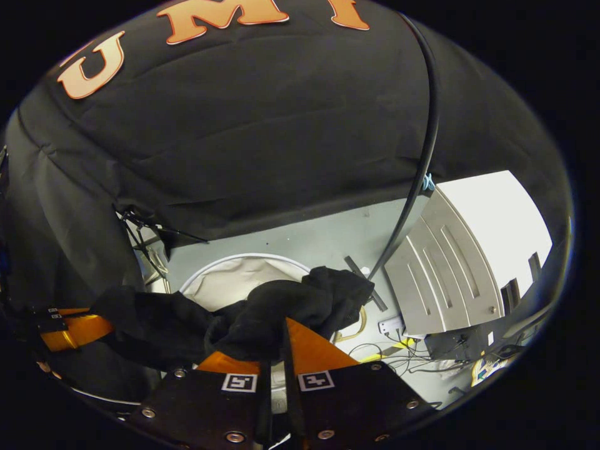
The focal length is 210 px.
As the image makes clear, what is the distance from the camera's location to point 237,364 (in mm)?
74

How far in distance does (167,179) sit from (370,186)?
1.068m

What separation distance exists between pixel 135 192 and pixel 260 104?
0.713m

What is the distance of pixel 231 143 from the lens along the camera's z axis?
66.3 cm

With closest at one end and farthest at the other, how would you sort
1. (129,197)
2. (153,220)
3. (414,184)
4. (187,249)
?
(414,184), (129,197), (153,220), (187,249)

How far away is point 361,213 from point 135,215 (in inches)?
51.05

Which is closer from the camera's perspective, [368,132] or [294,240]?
[368,132]

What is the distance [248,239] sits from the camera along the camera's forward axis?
45.20 inches

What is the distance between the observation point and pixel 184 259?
1058 millimetres

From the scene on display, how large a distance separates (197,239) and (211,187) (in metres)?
0.447

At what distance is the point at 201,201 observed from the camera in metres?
0.872

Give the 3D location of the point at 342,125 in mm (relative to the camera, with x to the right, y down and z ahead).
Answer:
(194, -460, 719)

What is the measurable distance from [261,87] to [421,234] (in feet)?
2.501

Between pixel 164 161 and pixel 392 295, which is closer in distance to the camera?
pixel 164 161

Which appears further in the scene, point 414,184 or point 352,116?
point 352,116

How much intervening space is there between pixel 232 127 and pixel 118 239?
31.76 inches

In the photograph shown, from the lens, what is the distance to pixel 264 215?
1087mm

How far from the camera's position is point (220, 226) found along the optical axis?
1062 millimetres

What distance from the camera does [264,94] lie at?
527 mm

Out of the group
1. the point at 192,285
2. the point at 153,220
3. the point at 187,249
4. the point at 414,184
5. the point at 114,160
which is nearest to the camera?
the point at 414,184

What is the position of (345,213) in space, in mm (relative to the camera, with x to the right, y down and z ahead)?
(286, -82, 1225)

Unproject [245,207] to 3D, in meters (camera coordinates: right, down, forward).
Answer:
(-0.276, -0.105, 0.994)

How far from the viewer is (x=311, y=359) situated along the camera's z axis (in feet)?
0.264
